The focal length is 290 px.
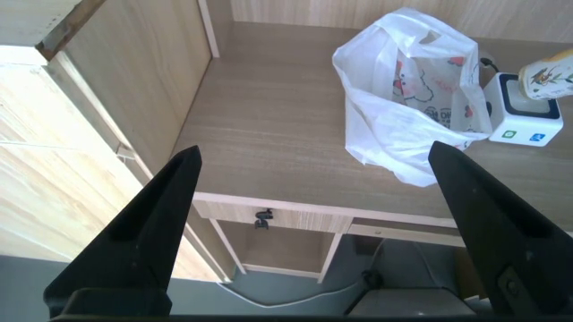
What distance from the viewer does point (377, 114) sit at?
43.4cm

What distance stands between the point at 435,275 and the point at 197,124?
37.56 inches

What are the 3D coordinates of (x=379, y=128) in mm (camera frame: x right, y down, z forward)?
(136, -56, 434)

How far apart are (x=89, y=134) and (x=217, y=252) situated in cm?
54.6

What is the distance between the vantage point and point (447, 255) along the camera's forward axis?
1075 mm

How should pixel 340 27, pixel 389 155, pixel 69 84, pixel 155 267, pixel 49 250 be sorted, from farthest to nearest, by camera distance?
pixel 49 250
pixel 340 27
pixel 389 155
pixel 69 84
pixel 155 267

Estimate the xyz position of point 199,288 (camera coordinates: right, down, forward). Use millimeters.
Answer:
(-293, 413, 1026)

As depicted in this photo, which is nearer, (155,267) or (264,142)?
(155,267)

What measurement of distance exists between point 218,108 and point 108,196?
23.2cm

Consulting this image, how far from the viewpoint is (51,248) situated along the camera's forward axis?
2.650 ft

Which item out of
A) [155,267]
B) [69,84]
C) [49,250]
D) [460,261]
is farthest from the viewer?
[460,261]

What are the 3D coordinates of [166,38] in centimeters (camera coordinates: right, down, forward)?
(-17.3, -18.9, 43.7)

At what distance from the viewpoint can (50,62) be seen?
0.261m

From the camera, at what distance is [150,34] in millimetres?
397

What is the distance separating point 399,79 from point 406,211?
10.92 inches

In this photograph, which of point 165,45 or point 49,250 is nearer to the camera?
point 165,45

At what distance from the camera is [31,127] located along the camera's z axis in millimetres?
336

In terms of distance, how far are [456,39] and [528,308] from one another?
0.564m

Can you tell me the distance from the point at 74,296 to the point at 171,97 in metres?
0.451

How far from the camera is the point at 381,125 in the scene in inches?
16.93

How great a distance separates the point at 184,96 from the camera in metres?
0.523

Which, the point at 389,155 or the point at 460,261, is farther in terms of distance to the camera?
the point at 460,261

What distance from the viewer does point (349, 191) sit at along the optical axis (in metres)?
0.454
